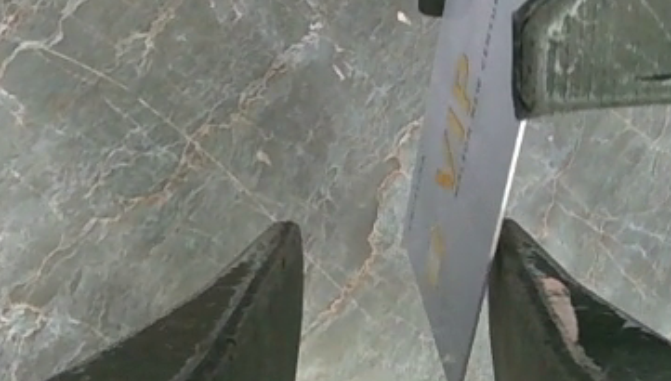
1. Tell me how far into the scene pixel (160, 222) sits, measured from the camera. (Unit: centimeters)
23.3 centimeters
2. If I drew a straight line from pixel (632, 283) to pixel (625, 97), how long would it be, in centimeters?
19.6 centimeters
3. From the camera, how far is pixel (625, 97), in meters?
0.104 meters
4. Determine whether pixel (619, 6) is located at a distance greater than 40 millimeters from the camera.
Yes
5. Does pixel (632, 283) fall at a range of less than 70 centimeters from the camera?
Yes
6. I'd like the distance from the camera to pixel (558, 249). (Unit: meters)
0.275 meters
